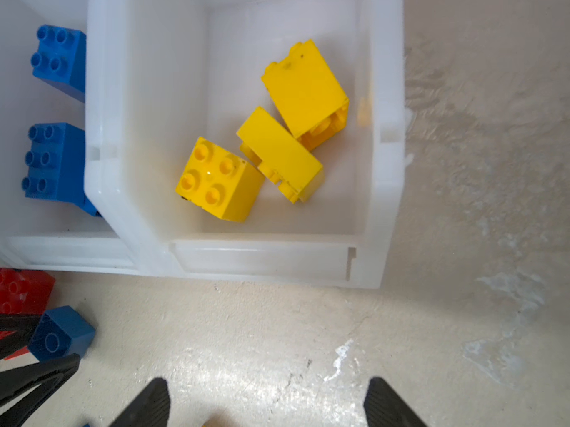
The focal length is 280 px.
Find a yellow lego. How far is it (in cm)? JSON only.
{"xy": [220, 183], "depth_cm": 14.8}
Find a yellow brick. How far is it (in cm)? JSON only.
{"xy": [273, 150], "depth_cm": 14.9}
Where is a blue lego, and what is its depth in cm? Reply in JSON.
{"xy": [59, 58], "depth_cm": 17.3}
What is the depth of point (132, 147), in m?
0.12
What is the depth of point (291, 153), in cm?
14.7
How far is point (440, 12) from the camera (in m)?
0.16
